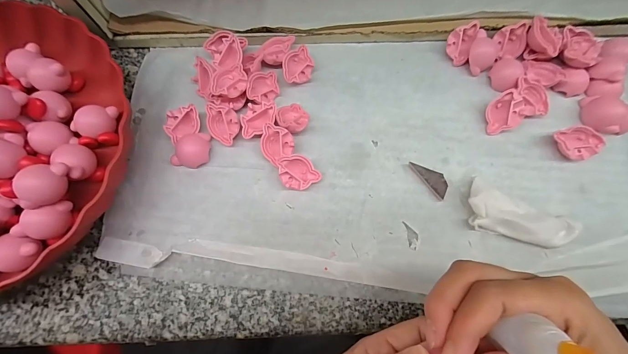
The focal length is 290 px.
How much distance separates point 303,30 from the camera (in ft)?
0.884

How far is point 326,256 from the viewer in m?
0.230

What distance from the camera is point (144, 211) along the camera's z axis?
243mm

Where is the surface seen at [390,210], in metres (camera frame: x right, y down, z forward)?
(0.062, 0.028, 0.239)

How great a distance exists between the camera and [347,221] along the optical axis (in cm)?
23.7

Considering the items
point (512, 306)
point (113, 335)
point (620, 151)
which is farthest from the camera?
point (620, 151)

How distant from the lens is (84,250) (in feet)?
0.777

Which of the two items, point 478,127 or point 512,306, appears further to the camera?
point 478,127

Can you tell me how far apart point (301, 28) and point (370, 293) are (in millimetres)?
236

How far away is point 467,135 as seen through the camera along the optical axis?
25.7 centimetres

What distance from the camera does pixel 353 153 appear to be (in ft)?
0.830

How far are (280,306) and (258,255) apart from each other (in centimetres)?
4.2

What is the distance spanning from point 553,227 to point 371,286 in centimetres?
14.3

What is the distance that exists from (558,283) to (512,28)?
0.229m

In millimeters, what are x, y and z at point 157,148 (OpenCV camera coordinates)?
(-138, -25, 257)

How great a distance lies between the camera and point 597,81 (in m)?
0.258

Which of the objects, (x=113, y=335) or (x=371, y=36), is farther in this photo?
(x=371, y=36)

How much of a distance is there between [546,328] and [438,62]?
0.232m

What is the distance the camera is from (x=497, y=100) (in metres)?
0.250

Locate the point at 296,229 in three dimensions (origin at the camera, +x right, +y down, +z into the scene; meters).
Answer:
(-0.014, 0.042, 0.236)

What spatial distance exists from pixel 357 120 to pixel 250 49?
0.120 meters

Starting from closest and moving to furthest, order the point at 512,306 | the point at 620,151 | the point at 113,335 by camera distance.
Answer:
the point at 512,306
the point at 113,335
the point at 620,151

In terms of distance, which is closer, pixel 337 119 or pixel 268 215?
pixel 268 215
